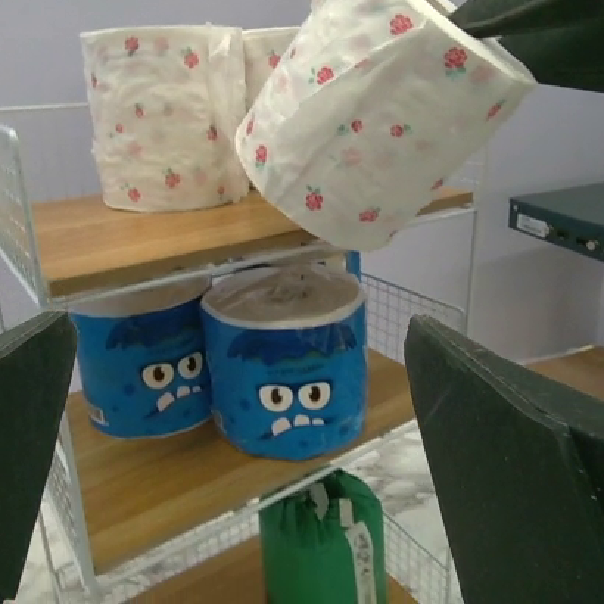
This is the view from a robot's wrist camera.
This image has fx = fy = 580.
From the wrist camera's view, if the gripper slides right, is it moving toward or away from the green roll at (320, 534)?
toward
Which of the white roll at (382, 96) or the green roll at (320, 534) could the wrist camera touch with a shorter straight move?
the white roll
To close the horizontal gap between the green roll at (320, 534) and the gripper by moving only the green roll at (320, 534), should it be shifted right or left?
left
